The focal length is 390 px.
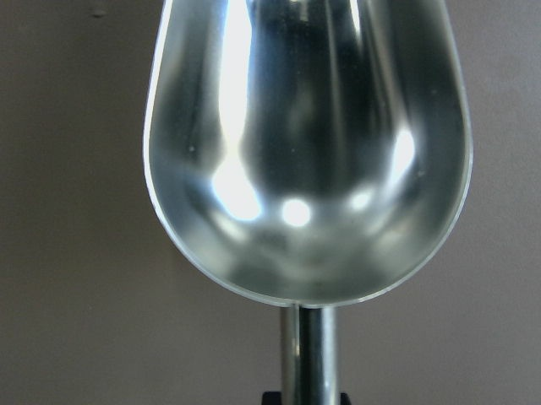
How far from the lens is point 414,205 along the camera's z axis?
0.132 m

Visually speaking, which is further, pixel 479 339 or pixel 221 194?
pixel 479 339

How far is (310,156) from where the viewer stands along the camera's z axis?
134mm

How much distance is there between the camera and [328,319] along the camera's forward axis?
0.112 m

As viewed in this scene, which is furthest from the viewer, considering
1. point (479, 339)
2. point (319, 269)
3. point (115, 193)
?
point (479, 339)

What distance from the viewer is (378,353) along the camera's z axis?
0.211 m

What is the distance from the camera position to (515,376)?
0.217 meters

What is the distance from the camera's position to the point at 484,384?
8.54 inches

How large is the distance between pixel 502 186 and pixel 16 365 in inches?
10.56

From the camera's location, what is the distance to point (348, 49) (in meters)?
0.133

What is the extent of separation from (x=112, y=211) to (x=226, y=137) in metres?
0.093

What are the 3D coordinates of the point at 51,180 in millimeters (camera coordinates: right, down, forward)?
(-106, -10, 189)

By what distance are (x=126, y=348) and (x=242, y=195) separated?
0.424ft

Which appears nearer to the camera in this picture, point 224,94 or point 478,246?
point 224,94

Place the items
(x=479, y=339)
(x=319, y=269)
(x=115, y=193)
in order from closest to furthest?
(x=319, y=269), (x=115, y=193), (x=479, y=339)

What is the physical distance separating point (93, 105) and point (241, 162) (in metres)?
0.095

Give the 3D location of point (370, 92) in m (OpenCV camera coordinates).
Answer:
(0.034, -0.037, 0.133)

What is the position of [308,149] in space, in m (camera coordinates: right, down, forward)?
(0.013, -0.018, 0.134)

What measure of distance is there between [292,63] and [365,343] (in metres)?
0.152

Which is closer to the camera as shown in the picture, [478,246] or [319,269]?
[319,269]

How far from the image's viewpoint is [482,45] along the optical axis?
184mm

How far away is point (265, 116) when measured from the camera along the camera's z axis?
134 millimetres

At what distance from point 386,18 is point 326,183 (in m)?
0.058
